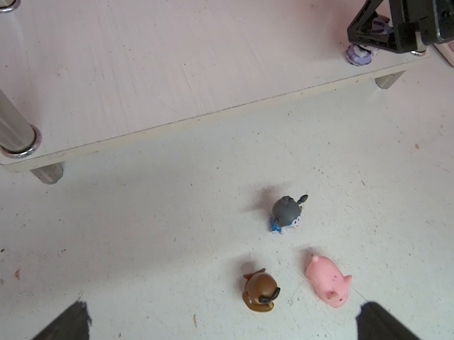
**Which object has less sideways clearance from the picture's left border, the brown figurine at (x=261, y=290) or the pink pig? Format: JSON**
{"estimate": "the brown figurine"}

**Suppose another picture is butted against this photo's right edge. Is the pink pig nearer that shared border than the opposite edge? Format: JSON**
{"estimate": "yes"}

